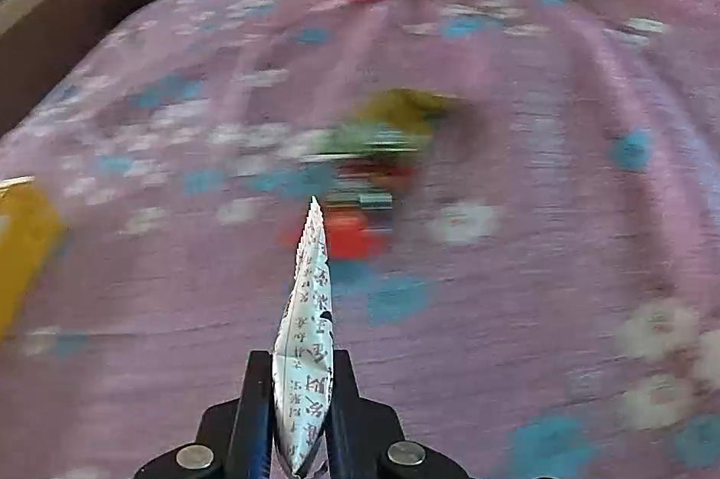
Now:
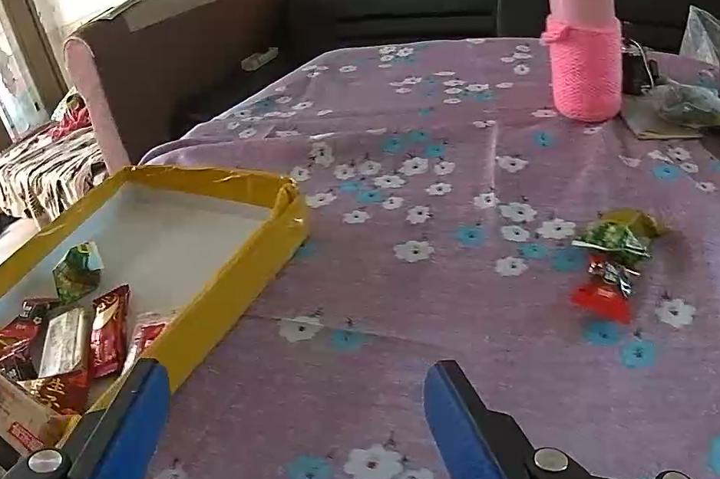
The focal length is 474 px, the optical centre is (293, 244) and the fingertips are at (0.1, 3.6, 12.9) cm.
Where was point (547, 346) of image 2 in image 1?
[259, 315]
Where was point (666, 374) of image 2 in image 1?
[440, 325]
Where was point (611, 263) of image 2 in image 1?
[359, 172]
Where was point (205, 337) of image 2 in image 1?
out of view
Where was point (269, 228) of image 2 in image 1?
[9, 238]
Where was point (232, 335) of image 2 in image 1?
out of view
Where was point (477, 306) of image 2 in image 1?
[193, 273]
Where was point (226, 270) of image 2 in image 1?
out of view
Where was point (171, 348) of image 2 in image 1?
out of view
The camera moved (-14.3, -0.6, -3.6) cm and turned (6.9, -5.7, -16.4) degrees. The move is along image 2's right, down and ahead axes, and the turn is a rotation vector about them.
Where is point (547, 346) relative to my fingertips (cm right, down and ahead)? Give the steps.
Same point in image 1: (259, 315)
Lens distortion: too large to triangulate
Depth by eye ≈ 22.8 cm
Right of the camera ≈ 13.9 cm
Down from the camera ≈ 5.6 cm
Offset = (right, down, depth) − fingertips = (13.9, 5.6, 22.8) − (0.1, 3.6, 12.9) = (13.8, 2.0, 9.9) cm
If I closed now, would that point be between the fingertips? no
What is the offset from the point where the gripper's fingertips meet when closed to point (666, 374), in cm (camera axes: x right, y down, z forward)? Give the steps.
Same point in image 1: (440, 325)
Lens distortion: too large to triangulate
Depth by eye ≈ 18.5 cm
Right of the camera ≈ 19.7 cm
Down from the camera ≈ 6.9 cm
Offset = (right, down, depth) − fingertips = (19.7, 6.9, 18.5) − (0.1, 3.6, 12.9) = (19.6, 3.3, 5.6) cm
If I closed now, would that point be between the fingertips? no
